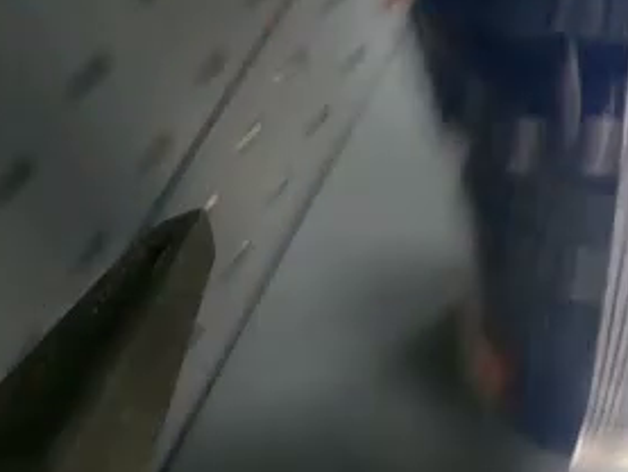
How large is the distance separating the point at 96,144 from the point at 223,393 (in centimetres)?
8.3

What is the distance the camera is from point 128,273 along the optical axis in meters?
0.11

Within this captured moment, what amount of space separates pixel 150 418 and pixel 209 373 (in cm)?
9.9

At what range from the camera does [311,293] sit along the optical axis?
0.707ft

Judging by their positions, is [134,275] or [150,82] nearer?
[134,275]

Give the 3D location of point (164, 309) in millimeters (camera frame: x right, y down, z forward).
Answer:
(-21, 11, 111)

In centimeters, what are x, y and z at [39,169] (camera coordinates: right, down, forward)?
(-4.7, -1.1, 14.1)

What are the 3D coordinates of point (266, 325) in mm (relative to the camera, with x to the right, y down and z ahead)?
(-13, 25, 213)

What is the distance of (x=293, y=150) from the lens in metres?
0.21

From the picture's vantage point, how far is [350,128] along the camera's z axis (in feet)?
0.80

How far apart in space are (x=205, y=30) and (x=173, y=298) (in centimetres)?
7.6

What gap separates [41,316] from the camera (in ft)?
0.49

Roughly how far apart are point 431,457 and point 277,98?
10.0 cm

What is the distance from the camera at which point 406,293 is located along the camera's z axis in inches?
8.24

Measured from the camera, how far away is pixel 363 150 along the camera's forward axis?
24.1 centimetres

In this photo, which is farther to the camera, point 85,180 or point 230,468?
point 230,468

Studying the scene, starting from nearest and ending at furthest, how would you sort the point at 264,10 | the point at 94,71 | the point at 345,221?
the point at 94,71, the point at 264,10, the point at 345,221

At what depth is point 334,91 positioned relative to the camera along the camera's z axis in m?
0.23

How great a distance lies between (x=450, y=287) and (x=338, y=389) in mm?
43

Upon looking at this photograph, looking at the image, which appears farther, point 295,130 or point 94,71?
point 295,130

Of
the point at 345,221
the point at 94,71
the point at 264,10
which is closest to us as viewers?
the point at 94,71

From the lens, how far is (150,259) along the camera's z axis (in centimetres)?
11.6

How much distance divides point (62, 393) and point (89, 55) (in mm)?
73
